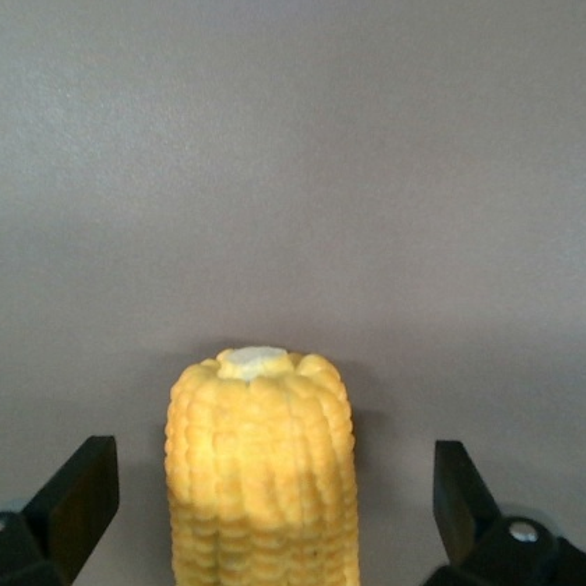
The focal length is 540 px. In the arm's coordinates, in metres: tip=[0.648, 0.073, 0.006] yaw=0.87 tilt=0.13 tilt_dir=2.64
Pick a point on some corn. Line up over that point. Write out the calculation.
Corn: at (261, 479)
Going straight down, the gripper lands at: (280, 452)
Offset right in the image ≈ -0.002 m
Offset up in the image ≈ 0.006 m, after correcting for the viewing angle (in raw pixels, the point is below the landing spot)
Image right, in the arm's axes = (cos(yaw), sin(yaw)) = (cos(0.87), sin(0.87)) = (0.645, 0.764)
Image up, in the arm's axes = (-sin(yaw), cos(yaw)) = (-0.764, 0.645)
Move = offset right * image right + offset up * image up = -0.002 * (0.645, 0.764) + 0.006 * (-0.764, 0.645) = (-0.006, 0.002) m
Target = tip + move = (0.648, 0.073) + (-0.006, 0.002) = (0.642, 0.075) m
Distance to move = sqrt((-0.006)^2 + 0.002^2) = 0.006 m
Lined up already (within 0.02 m)? 0.006 < 0.02, so yes
